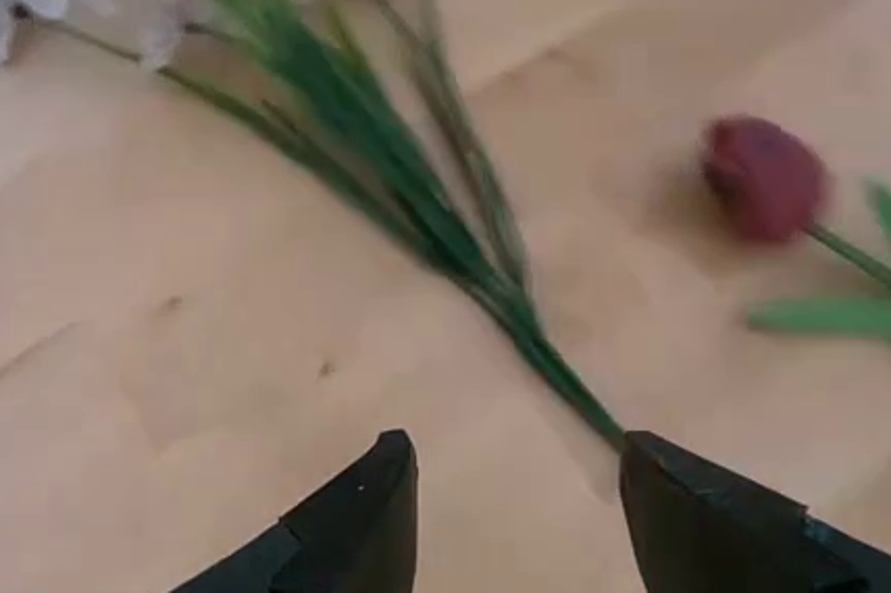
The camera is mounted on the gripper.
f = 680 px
Tell me if the dark red tulip bud is wider than 2 cm.
=> yes
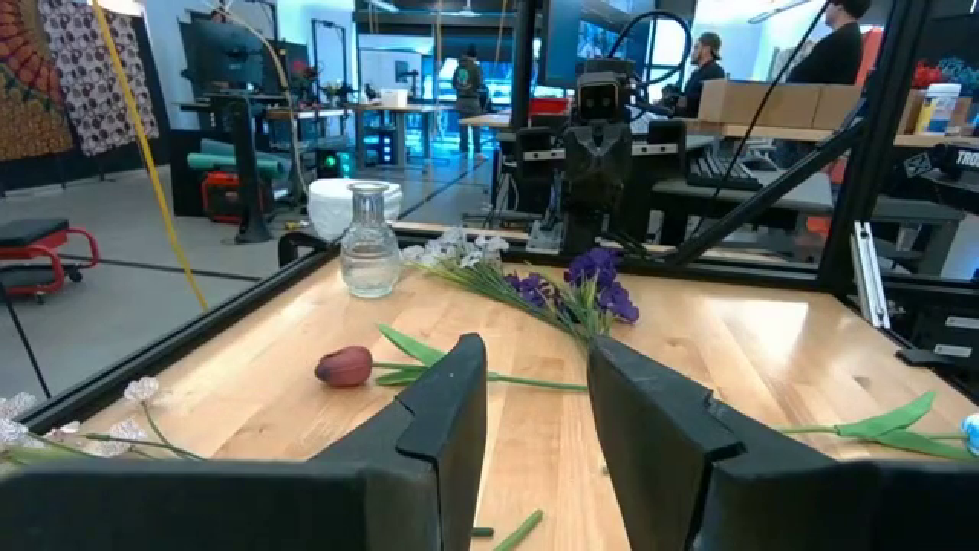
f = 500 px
Tell me if the red tulip is wider than 10 cm.
=> no
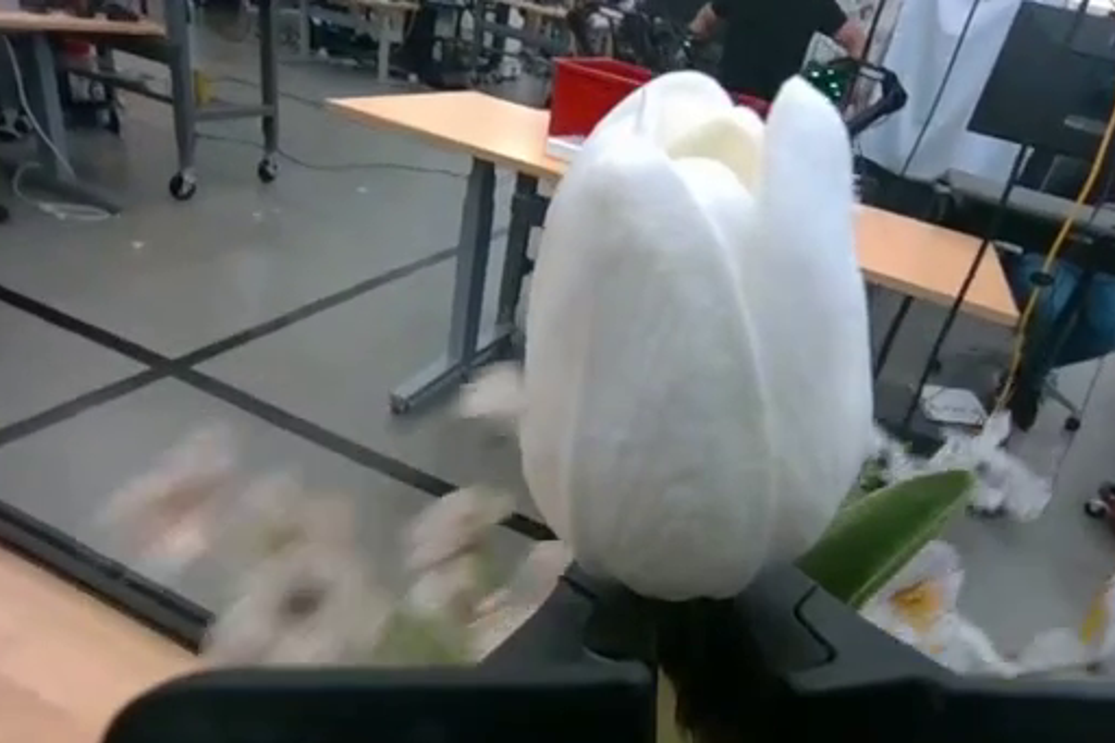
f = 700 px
Tell me if the white tulip bud is wider than 7.8 cm.
=> no
